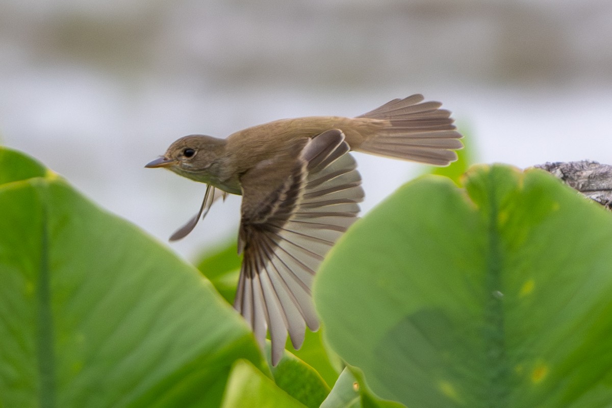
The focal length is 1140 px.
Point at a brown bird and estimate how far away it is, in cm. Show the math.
Position in the image: (300, 198)
Opposite edges: (234, 303), (420, 95)
Span in pixels = √((420 − 234)² + (303 − 95)²) = 279 px
Physical span ≈ 11.2 cm
Depth = focal length × physical span ÷ span in pixels = 1140 × 11.2 ÷ 279 = 45.8 cm
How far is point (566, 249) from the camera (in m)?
0.242
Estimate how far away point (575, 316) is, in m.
0.241
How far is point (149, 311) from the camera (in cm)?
23.9
